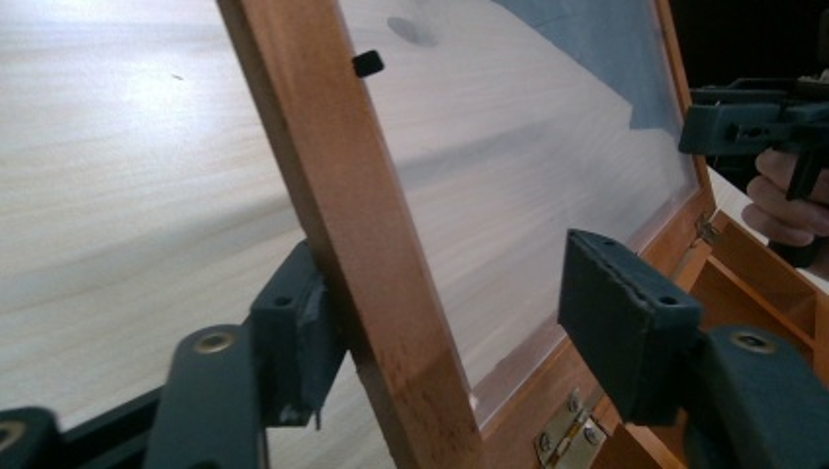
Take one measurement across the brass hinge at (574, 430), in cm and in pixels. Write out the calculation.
True size: about 1.3 cm
Edge pixels: (553, 415), (599, 448)
Size in the image = sqrt((599 - 553)^2 + (448 - 415)^2) = 57 px
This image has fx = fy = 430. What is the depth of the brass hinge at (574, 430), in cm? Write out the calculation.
Depth = focal length * true size / size in the image = 430 * 1.3 / 57 = 9.8 cm
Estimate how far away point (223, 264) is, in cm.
16.0
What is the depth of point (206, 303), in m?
0.15
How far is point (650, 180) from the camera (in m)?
0.21
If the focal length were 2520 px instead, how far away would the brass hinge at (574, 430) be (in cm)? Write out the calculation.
Depth = focal length * true size / size in the image = 2520 * 1.3 / 57 = 57.5 cm
